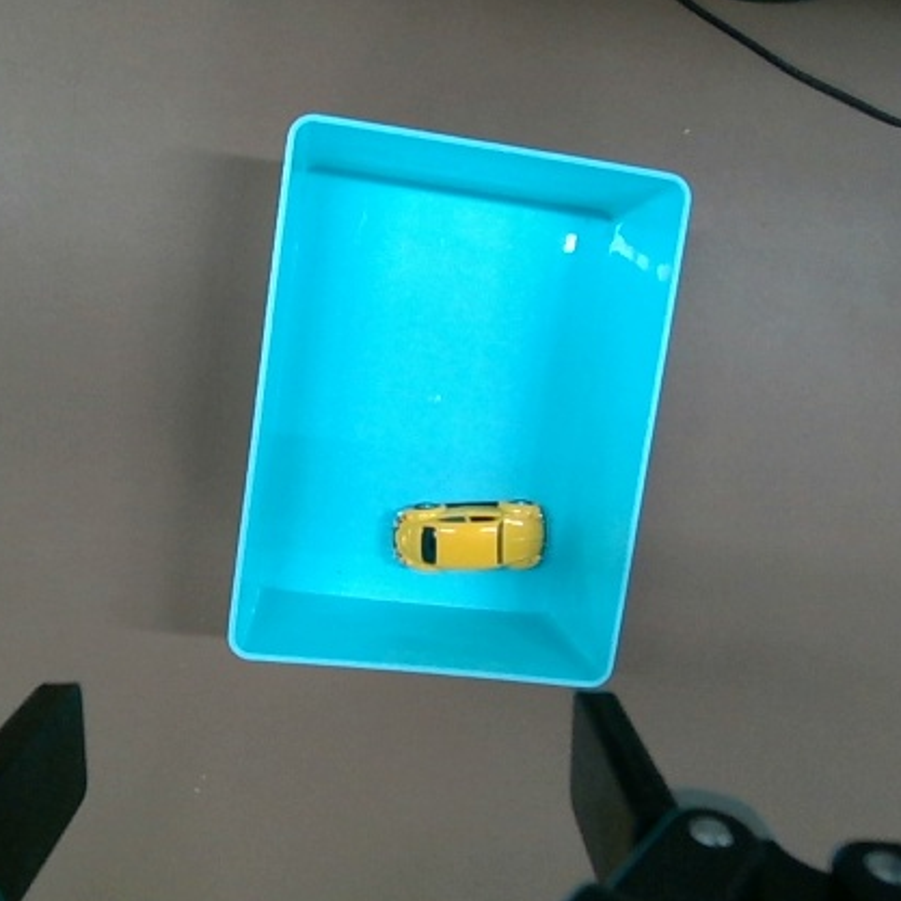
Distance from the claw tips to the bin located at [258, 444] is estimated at 325 millimetres.
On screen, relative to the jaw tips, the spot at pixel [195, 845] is lower.
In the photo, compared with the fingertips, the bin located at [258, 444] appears higher.
